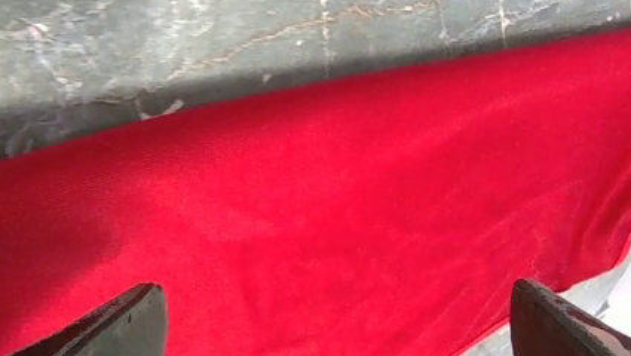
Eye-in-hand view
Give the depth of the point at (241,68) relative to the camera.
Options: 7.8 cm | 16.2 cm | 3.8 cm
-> 16.2 cm
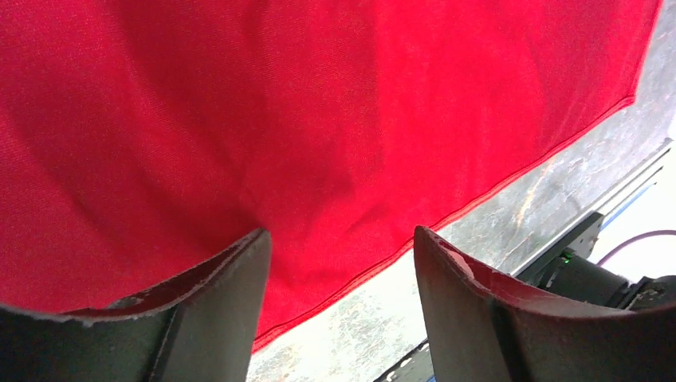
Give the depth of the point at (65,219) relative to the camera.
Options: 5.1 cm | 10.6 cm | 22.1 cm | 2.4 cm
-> 10.6 cm
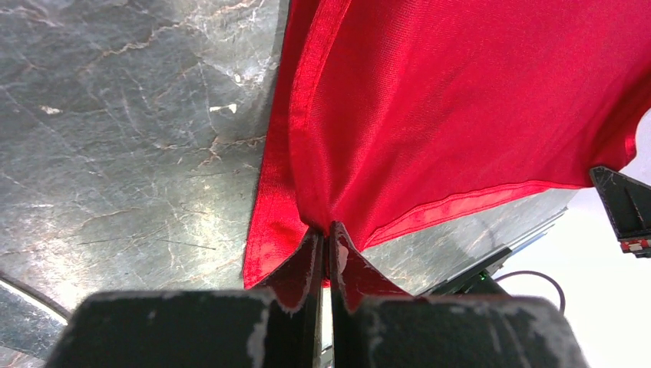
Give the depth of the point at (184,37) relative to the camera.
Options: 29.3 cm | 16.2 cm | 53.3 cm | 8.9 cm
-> 8.9 cm
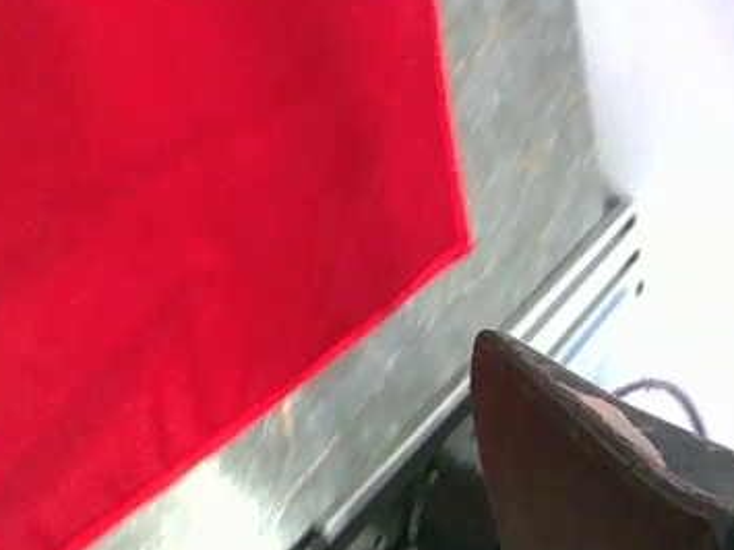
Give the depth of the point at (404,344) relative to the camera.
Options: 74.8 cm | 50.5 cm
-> 50.5 cm
